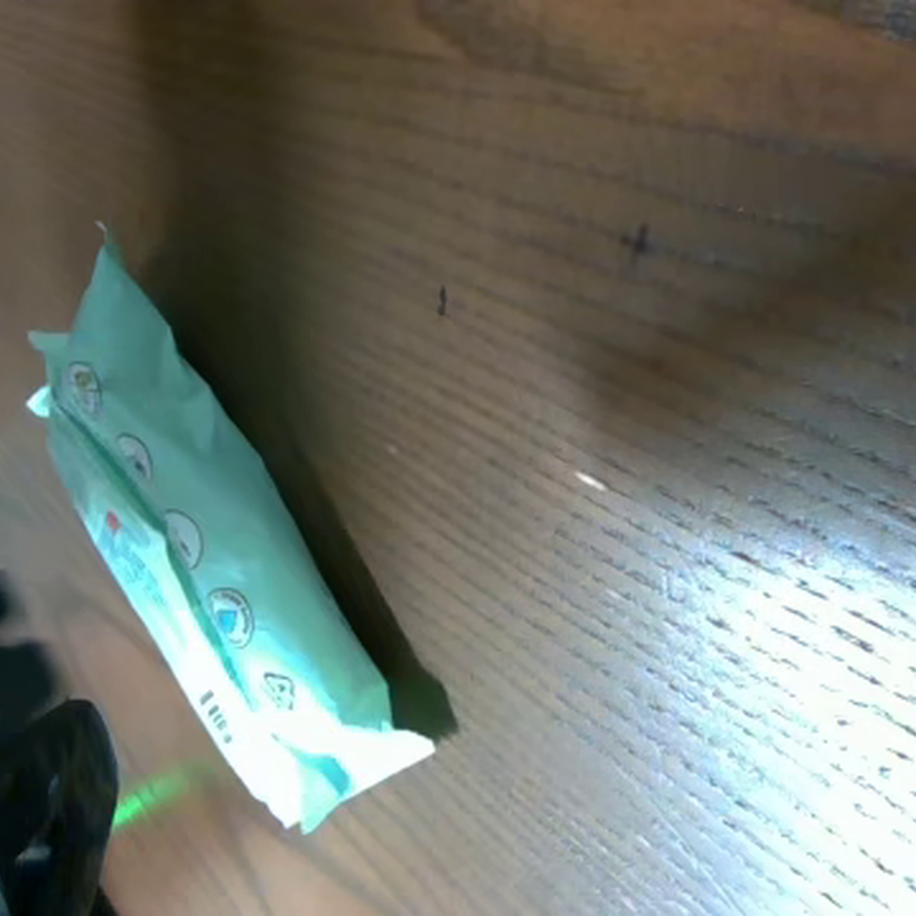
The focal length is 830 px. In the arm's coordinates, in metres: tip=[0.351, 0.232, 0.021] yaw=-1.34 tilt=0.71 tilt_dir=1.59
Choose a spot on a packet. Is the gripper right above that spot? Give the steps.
Packet: at (197, 586)
Spot straight below the gripper: (663, 640)
Error right in the image: about -0.092 m
Error up in the image: about -0.012 m (as if seen from straight overhead; perspective puts the point's pixel above the landing spot)
Image right, in the arm's axes = (cos(yaw), sin(yaw)) = (cos(-1.34), sin(-1.34)) = (0.229, -0.973)
Image up, in the arm's axes = (-sin(yaw), cos(yaw)) = (0.973, 0.229)
Move = error right * image right + error up * image up = -0.092 * (0.229, -0.973) + (-0.012) * (0.973, 0.229) = (-0.033, 0.087) m
New position = tip + move = (0.351, 0.232) + (-0.033, 0.087) = (0.318, 0.319) m
Length of the move = sqrt((-0.033)^2 + 0.087^2) = 0.093 m
Lined up (within 0.02 m)? 0.093 >= 0.02, so no
